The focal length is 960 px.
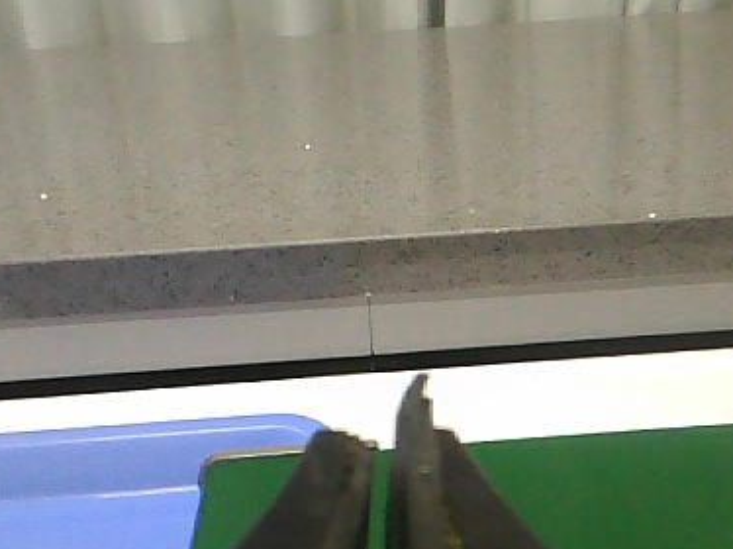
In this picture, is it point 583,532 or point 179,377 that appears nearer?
point 583,532

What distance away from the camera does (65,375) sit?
0.621 m

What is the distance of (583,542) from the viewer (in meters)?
0.369

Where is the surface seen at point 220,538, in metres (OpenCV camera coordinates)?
(-0.058, 0.104, 0.383)

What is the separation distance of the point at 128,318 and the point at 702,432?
0.349m

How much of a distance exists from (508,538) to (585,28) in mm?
1069

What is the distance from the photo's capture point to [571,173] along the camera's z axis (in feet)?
2.183

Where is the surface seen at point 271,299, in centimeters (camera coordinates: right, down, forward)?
(-5.9, 1.5, 59.8)

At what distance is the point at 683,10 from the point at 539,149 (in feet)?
1.671

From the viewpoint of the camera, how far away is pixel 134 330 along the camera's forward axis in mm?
607

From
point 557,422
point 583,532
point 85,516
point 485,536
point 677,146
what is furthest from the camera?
point 677,146

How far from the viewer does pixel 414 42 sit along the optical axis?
3.513ft

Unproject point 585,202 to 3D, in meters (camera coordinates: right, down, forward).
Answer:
(0.141, -0.046, 0.615)

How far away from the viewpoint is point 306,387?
2.017 feet

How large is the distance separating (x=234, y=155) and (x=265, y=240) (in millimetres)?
174

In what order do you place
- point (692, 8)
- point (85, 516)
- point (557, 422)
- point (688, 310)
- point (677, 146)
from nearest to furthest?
point (85, 516)
point (557, 422)
point (688, 310)
point (677, 146)
point (692, 8)

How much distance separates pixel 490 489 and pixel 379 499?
229mm

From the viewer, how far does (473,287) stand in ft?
1.966

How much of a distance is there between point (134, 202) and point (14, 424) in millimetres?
165

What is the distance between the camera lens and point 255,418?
0.527 metres

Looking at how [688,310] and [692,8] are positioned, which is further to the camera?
[692,8]

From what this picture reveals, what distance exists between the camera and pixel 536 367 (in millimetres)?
622
